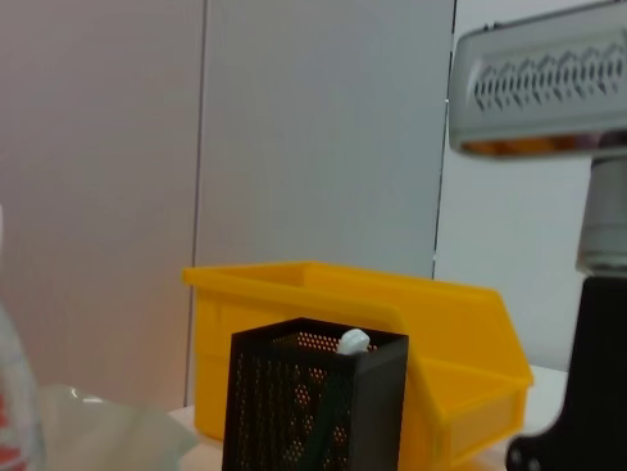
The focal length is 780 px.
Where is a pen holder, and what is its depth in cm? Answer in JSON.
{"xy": [314, 413], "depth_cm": 38.6}
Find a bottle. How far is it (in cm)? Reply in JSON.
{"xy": [21, 435], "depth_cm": 22.8}
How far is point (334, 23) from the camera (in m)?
0.75
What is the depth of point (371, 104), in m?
0.82
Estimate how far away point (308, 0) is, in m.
0.71
